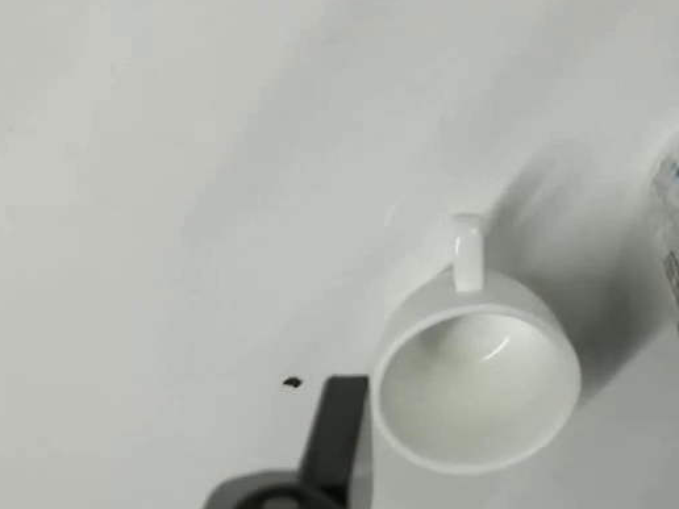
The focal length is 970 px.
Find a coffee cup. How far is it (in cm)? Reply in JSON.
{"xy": [474, 384], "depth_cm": 32.4}
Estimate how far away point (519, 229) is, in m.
0.317
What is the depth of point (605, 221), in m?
0.319
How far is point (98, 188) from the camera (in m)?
0.300
